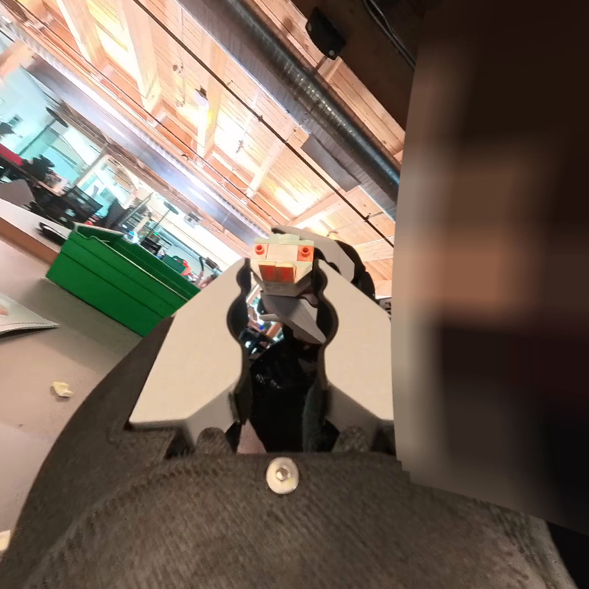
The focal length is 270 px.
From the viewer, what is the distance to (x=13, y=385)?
0.19 meters

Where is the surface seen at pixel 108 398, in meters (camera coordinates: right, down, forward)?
(-0.046, 0.026, 0.066)

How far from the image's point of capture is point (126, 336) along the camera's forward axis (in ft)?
1.42

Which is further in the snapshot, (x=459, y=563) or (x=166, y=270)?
(x=166, y=270)

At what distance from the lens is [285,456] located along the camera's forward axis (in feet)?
0.17

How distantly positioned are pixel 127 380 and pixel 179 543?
0.04 m

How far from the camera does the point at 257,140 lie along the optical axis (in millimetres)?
4637

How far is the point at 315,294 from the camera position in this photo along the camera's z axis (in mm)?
132

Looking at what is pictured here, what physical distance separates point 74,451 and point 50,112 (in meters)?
7.08

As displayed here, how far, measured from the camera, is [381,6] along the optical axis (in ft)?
6.35

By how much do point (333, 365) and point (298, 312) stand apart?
90 millimetres

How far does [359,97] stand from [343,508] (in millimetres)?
3697

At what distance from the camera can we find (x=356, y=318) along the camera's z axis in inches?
3.75

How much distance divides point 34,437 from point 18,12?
8.00 meters

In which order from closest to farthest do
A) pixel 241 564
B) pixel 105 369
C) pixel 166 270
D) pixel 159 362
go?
pixel 241 564
pixel 159 362
pixel 105 369
pixel 166 270

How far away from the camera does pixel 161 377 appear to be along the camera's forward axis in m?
0.07

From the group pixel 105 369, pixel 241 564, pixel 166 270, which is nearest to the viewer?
pixel 241 564

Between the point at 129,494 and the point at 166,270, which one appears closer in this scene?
the point at 129,494

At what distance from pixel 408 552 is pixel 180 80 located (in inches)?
237.72

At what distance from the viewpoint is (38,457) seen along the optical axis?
15.1 cm

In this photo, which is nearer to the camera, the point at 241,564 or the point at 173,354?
the point at 241,564

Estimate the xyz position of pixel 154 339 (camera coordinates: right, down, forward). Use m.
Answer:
(-0.044, 0.014, 0.084)

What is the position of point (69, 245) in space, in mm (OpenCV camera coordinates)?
(-361, -80, 424)
